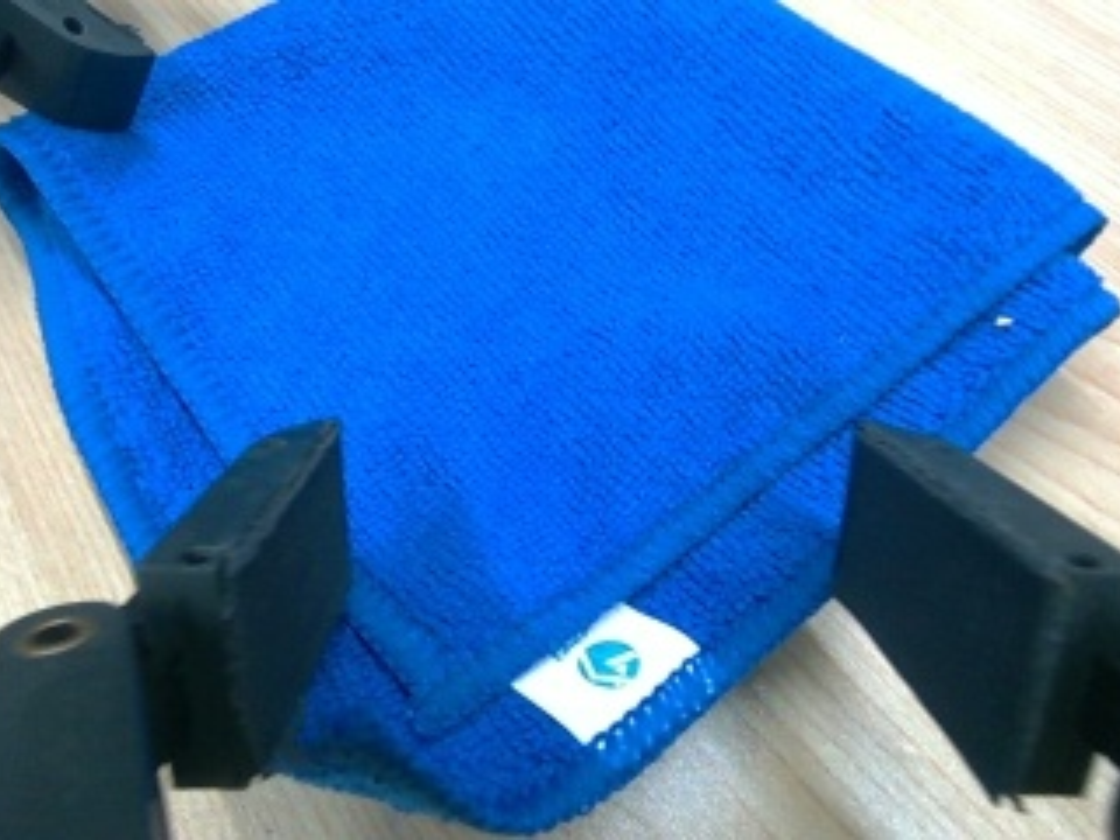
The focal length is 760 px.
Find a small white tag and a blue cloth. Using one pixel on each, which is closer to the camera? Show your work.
Small white tag: at (603, 673), depth ~ 10.0 cm
Blue cloth: at (596, 239), depth ~ 13.5 cm
Compare the depths: 10.0 < 13.5
Answer: small white tag
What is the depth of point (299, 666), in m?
0.08
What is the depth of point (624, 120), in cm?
14.4
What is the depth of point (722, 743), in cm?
10.8
